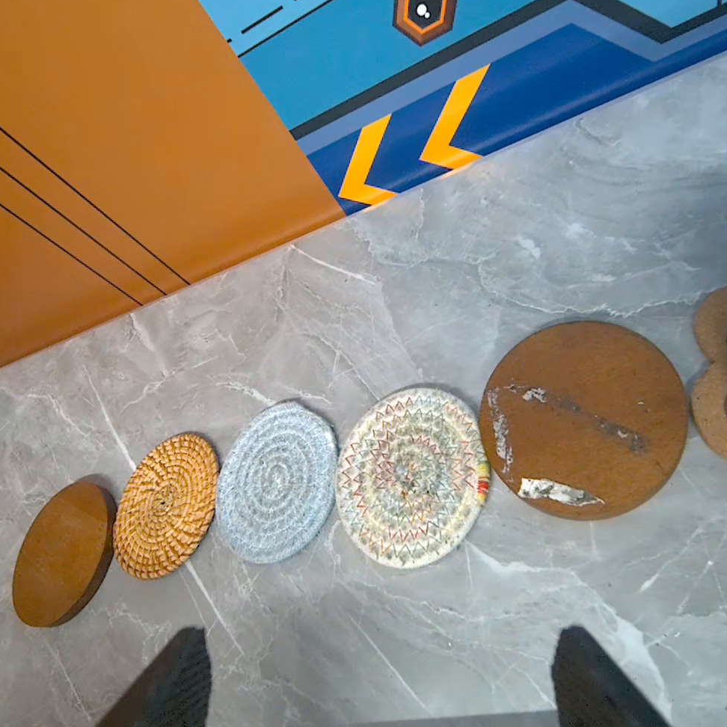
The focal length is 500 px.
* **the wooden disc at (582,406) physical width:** 108 mm
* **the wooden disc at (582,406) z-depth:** 281 mm
